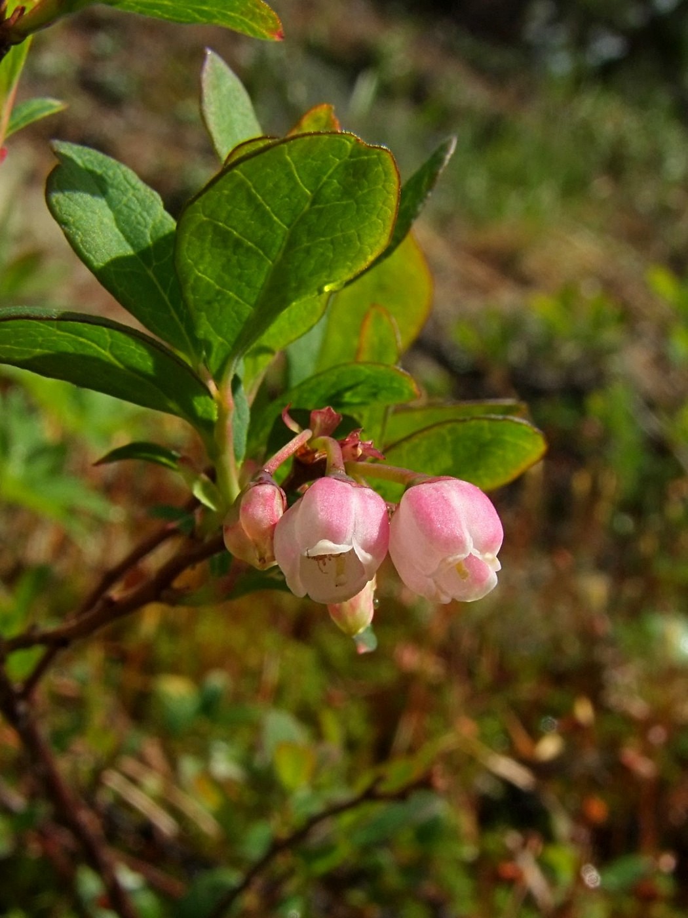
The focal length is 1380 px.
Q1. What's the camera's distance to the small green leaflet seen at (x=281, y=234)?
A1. 0.059 m

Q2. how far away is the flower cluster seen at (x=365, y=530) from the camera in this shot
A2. 0.059 m

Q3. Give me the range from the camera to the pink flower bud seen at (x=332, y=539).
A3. 0.057 m

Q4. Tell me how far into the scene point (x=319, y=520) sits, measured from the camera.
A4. 0.058 m

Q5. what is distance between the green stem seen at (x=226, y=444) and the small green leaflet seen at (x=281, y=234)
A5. 0.012 m

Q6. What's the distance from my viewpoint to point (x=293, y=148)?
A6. 0.056 m

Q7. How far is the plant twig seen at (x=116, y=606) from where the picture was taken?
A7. 0.073 m

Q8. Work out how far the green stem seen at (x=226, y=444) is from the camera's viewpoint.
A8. 0.066 m

